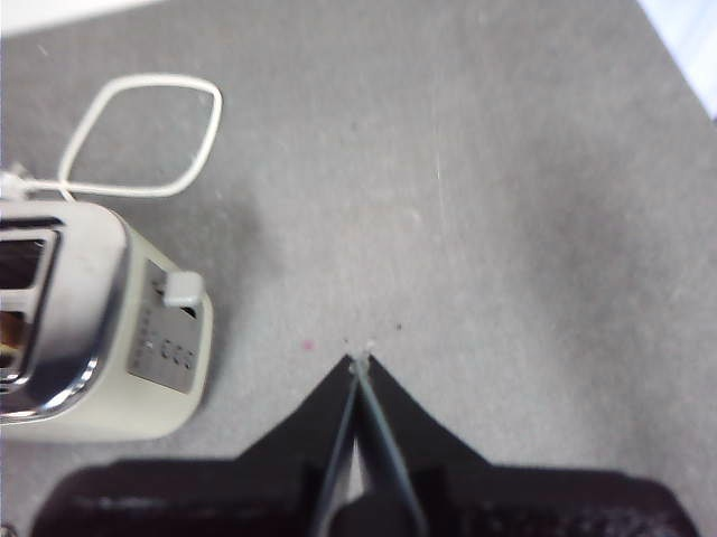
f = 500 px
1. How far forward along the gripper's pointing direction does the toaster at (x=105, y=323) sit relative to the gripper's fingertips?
173 millimetres from the fingertips.
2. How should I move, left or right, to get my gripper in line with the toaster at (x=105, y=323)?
I'd say left.
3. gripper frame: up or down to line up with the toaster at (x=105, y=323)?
It's down.
